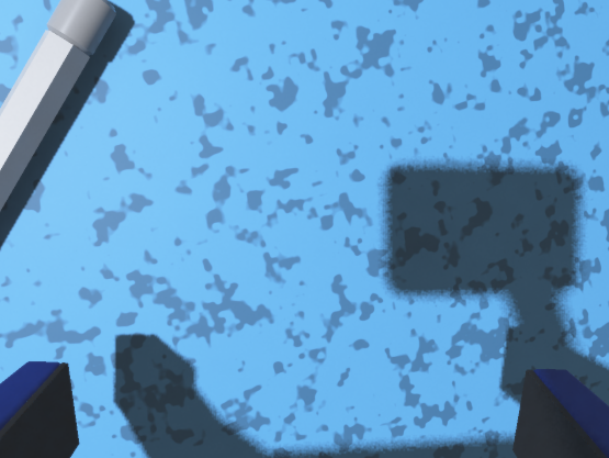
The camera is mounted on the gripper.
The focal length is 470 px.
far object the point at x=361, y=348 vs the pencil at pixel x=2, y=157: The point at x=361, y=348
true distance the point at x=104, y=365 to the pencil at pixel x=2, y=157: 5.8 centimetres
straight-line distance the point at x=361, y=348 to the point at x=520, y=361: 5.3 centimetres
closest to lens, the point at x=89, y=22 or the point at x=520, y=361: The point at x=89, y=22
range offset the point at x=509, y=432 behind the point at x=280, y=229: 2.1 centimetres
